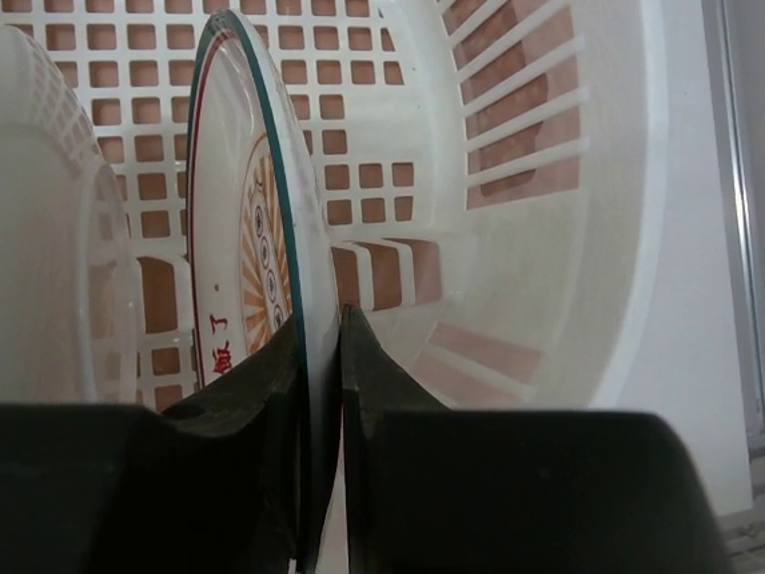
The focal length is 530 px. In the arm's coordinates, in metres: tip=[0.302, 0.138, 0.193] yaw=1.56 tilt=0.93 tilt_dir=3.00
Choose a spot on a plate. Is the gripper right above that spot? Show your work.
Plate: pixel (24, 301)
Spot straight below the gripper: (328, 317)
Gap right in the picture ≈ -0.076 m
Gap up in the picture ≈ 0.005 m
Picture right, in the arm's axes = (cos(yaw), sin(yaw)) = (cos(1.56), sin(1.56)) = (0.011, 1.000)
Picture up, in the arm's axes = (-sin(yaw), cos(yaw)) = (-1.000, 0.011)
Move = gap right × picture right + gap up × picture up = -0.076 × (0.011, 1.000) + 0.005 × (-1.000, 0.011) = (-0.006, -0.076) m
Target = tip + move = (0.302, 0.138) + (-0.006, -0.076) = (0.296, 0.062) m
Distance to move = √((-0.006)² + (-0.076)²) = 0.076 m
Lined up (within 0.02 m)? 0.076 ≥ 0.02, so no
